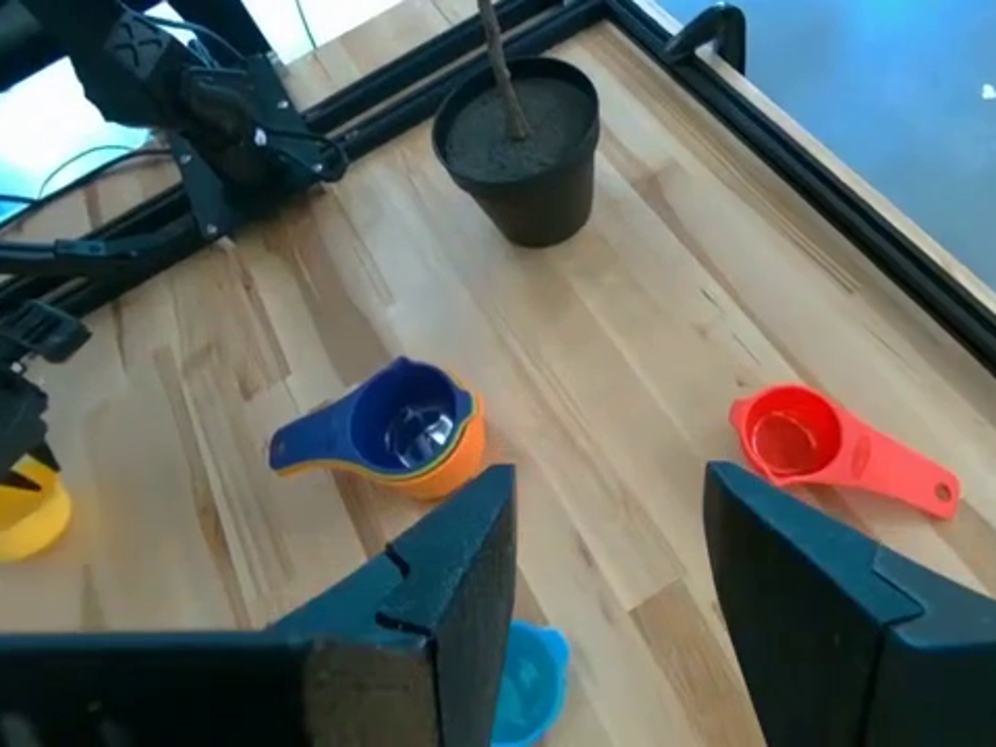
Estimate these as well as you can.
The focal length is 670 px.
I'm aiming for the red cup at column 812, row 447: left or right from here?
Right.
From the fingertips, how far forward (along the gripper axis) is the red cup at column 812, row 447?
0.28 metres.
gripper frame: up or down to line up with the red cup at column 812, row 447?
Down.
